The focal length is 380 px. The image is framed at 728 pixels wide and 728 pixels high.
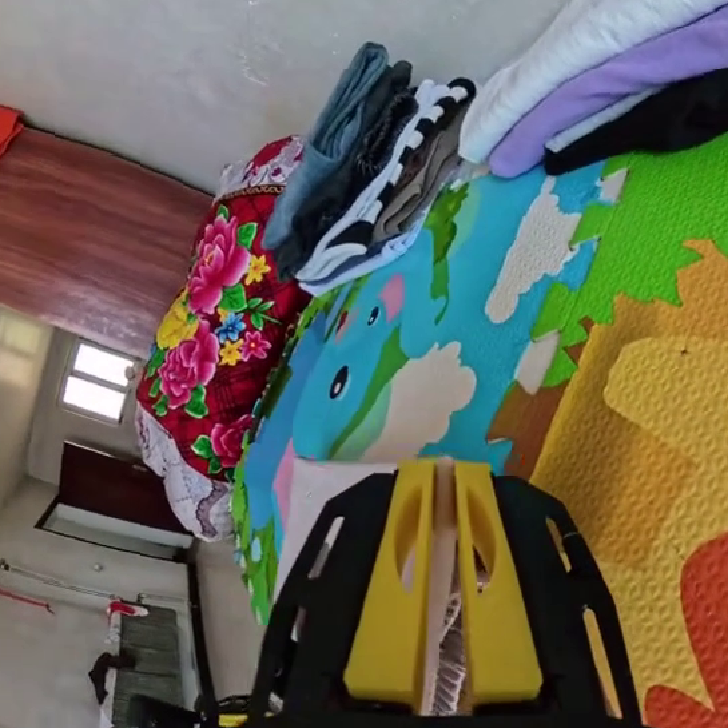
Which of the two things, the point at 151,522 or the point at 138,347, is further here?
the point at 151,522

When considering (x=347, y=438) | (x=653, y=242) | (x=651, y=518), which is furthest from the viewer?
(x=347, y=438)

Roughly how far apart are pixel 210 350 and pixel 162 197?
1052 millimetres

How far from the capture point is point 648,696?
0.271 ft

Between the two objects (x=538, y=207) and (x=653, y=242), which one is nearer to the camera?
(x=653, y=242)

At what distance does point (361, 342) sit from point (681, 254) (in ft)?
1.366

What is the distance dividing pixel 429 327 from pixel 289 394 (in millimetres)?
415

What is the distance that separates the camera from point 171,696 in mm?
2188

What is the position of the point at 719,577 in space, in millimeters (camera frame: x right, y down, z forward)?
(143, 79, 88)

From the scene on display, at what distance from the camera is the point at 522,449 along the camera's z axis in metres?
0.219

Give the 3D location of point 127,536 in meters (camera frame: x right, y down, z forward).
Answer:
(-3.406, 2.081, 4.393)

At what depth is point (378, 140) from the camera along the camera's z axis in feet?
1.742

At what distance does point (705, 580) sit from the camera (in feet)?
0.303

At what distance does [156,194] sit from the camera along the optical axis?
1.520 metres

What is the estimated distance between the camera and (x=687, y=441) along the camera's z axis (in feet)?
0.427

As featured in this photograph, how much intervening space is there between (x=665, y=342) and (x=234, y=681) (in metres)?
3.456

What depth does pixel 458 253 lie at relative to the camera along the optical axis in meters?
0.416

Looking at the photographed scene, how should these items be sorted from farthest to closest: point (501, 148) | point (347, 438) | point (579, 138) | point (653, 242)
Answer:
point (347, 438)
point (501, 148)
point (579, 138)
point (653, 242)

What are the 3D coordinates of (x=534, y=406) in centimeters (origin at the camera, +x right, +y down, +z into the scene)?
(11.0, 2.4, 22.7)

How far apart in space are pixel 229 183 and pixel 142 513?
4939 mm

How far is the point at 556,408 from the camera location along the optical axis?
0.211 metres

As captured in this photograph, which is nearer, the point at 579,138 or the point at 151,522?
the point at 579,138

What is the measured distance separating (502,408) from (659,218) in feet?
0.584
